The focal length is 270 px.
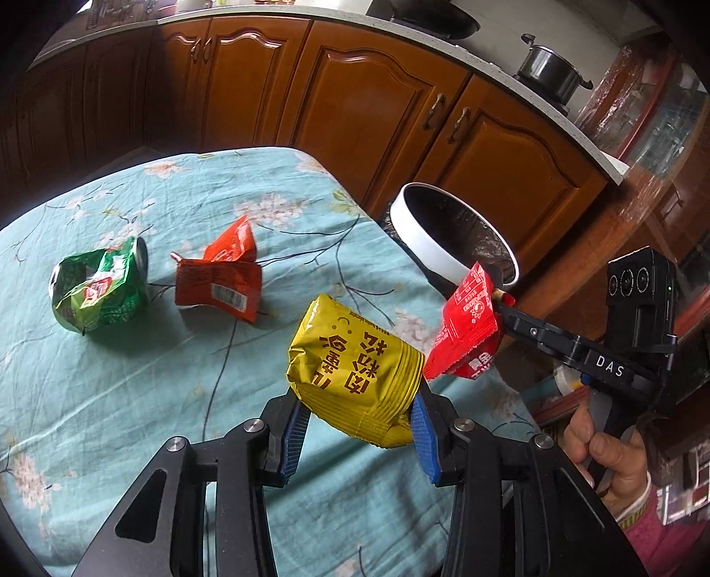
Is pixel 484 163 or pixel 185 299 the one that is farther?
pixel 484 163

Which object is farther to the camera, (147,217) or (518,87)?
(518,87)

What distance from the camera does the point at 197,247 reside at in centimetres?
21.9

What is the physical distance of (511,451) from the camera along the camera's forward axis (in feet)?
0.217

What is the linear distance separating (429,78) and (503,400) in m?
0.676

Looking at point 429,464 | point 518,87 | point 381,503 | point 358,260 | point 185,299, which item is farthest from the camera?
point 518,87

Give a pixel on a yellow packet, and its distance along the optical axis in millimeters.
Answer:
(355,369), 99 millimeters

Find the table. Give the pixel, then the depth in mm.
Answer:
(133, 377), 139 mm

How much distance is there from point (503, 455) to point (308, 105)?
0.855 metres

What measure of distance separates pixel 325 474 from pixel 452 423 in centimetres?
9.8

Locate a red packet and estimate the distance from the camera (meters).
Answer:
(222, 280), 0.179 meters

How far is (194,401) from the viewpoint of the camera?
0.150 metres

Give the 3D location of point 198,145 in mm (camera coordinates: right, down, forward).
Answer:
(-627, -595, 841)

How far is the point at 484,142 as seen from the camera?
56.2cm

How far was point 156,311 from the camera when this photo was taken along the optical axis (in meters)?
0.173

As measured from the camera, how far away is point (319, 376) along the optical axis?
0.097 m

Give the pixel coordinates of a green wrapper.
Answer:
[100, 289]

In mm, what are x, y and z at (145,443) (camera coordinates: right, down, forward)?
(-136, 92, 119)

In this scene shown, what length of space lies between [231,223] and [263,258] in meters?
0.058

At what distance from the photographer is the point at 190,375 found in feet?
0.519

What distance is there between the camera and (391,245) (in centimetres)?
30.0
